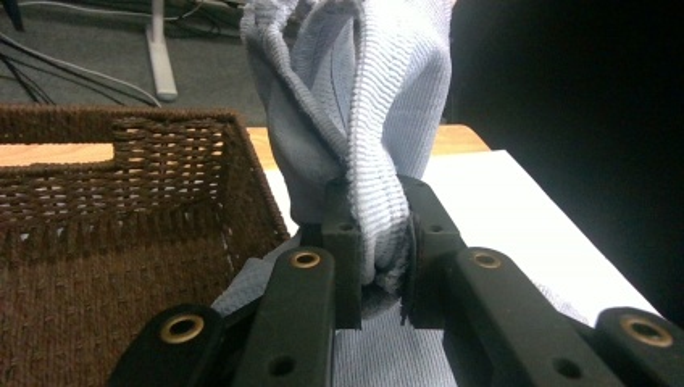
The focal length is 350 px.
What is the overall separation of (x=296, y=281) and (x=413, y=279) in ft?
0.098

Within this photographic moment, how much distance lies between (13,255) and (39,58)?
139.2 centimetres

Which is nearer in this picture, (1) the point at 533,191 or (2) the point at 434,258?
(2) the point at 434,258

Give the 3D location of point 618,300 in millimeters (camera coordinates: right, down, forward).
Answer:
(402, 154, 504)

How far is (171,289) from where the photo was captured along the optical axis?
0.935 ft

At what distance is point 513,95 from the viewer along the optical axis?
117.5cm

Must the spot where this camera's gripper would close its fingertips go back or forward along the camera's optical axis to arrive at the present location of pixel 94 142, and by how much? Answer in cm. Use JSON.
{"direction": "forward", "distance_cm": 13.1}

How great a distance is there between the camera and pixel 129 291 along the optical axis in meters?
0.273

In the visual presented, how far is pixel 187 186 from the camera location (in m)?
0.315

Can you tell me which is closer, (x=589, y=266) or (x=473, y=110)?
(x=589, y=266)

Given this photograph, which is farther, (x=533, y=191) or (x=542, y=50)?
(x=542, y=50)

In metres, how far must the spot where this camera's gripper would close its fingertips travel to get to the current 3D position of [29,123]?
0.233

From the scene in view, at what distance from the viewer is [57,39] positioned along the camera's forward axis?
1.335 meters

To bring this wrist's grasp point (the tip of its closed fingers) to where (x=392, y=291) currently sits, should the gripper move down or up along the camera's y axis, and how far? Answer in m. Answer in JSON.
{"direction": "down", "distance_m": 0.018}

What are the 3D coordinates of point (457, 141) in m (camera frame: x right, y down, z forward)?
(0.222, -0.103, 0.674)

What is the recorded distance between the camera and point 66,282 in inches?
10.23

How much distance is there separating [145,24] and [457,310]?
195.5cm

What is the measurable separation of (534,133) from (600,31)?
30.7cm

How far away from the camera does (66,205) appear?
27.5 centimetres

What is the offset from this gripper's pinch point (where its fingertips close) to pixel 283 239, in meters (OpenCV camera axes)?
(-0.046, 0.020, 0.103)

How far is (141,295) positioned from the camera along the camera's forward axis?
27.4cm

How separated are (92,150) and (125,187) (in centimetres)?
10.5

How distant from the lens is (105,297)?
0.264m

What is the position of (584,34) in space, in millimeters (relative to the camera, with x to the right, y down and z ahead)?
(677, -447, 969)

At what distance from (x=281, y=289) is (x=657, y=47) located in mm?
1118

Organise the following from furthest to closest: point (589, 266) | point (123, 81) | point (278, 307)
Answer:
point (123, 81), point (589, 266), point (278, 307)

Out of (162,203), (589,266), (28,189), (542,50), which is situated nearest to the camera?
(28,189)
